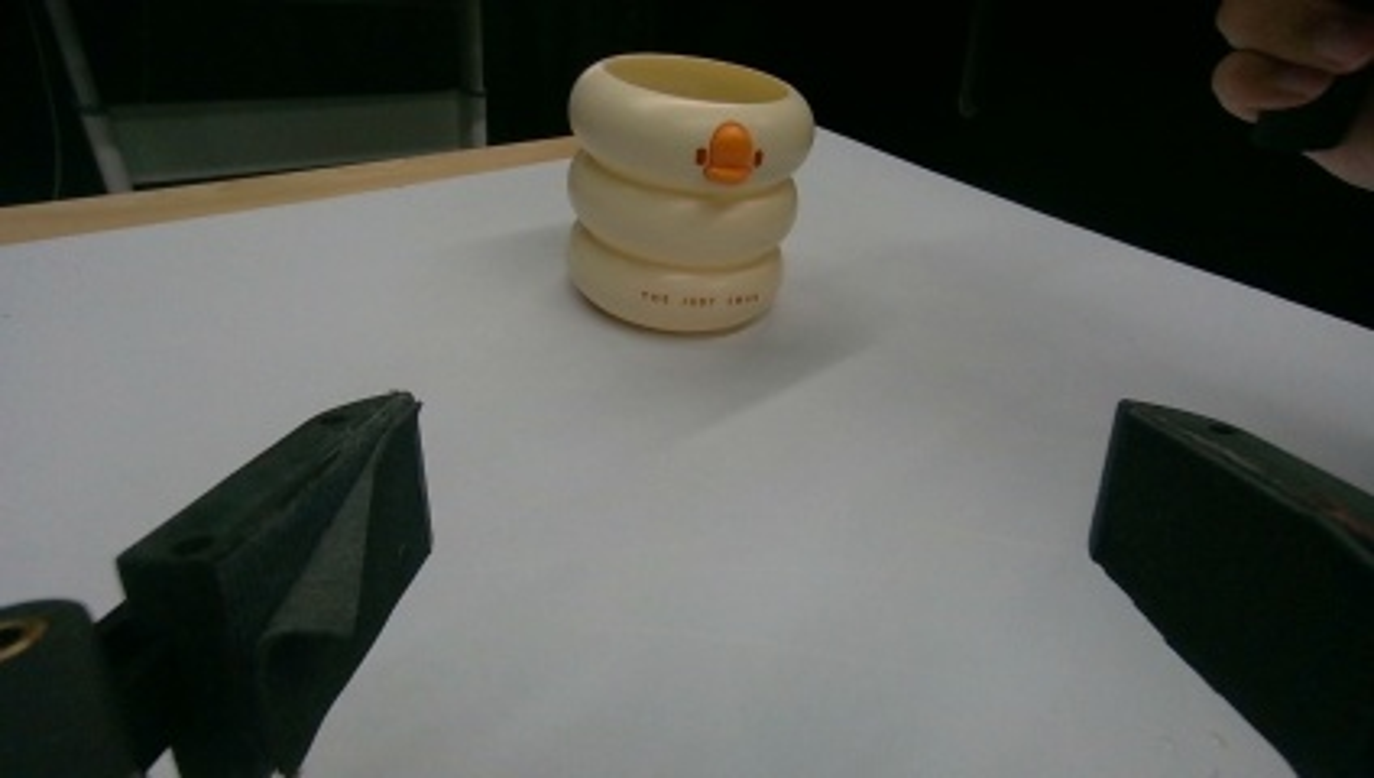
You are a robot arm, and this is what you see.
Let me know whether the cup exceeds 5.1 cm in width. -> Yep.
please estimate depth for the cup -> 25.5 cm.
